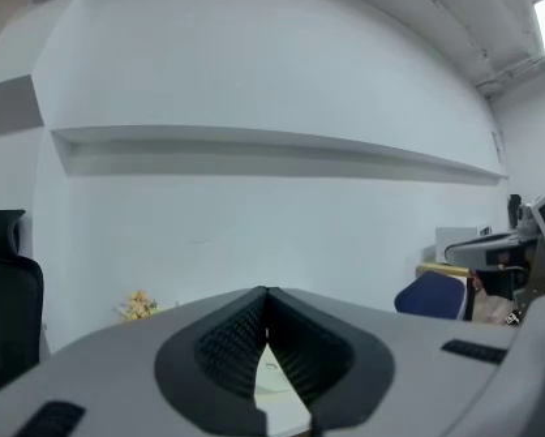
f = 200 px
The camera sees the point at [188, 46] at a depth of 0.598 m.
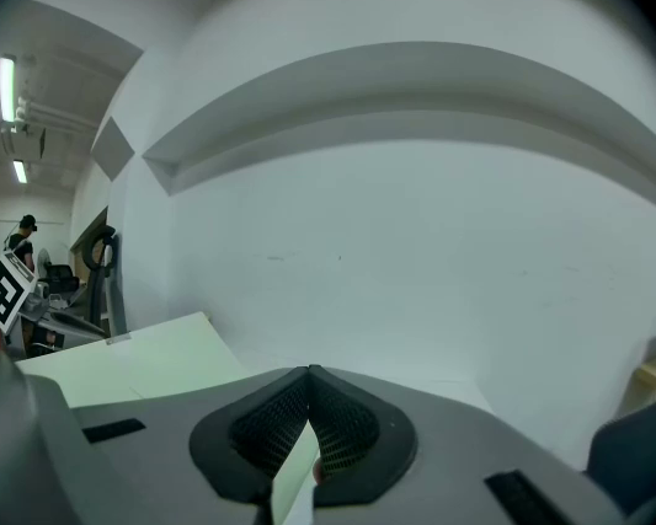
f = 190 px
The camera sees the point at [377, 258] at a depth of 0.408 m.
